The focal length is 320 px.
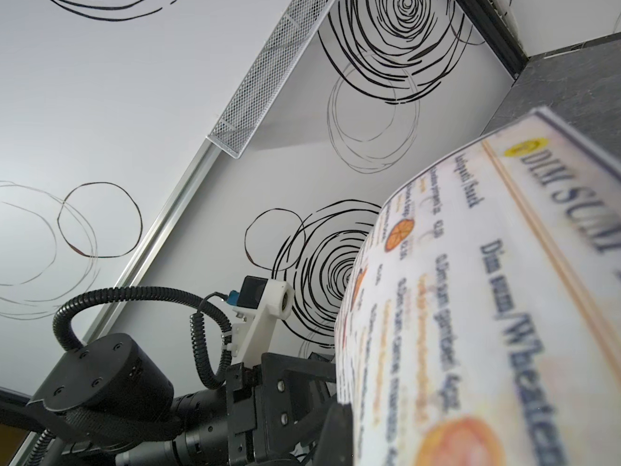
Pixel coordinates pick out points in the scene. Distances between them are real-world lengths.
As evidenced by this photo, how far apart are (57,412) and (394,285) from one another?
0.245 meters

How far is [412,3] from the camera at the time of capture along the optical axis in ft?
1.870

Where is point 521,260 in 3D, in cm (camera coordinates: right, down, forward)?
(4.7, 0.6, 6.5)

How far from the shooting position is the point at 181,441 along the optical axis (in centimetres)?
26.0

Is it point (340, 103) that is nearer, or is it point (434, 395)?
point (434, 395)

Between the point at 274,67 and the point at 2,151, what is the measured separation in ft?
1.347

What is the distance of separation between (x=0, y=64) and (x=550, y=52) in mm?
889

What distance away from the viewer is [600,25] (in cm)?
45.9

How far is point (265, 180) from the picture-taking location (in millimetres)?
599

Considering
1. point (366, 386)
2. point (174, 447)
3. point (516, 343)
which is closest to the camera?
point (516, 343)

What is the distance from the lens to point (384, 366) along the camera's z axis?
78 millimetres

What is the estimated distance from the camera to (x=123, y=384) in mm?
234

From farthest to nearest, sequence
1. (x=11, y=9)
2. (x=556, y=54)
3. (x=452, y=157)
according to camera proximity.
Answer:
(x=556, y=54), (x=11, y=9), (x=452, y=157)

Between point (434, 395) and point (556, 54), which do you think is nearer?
point (434, 395)

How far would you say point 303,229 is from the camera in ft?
2.086

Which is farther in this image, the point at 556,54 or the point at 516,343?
the point at 556,54

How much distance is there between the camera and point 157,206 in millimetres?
575

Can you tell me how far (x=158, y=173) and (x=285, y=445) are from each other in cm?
47.1

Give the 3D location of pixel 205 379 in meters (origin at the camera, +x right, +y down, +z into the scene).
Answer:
(-0.081, 0.109, 0.263)

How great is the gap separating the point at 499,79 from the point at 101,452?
81.9cm

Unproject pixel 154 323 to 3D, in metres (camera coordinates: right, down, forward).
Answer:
(-0.282, 0.157, 0.627)

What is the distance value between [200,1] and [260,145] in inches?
8.39

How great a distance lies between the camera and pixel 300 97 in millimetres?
576
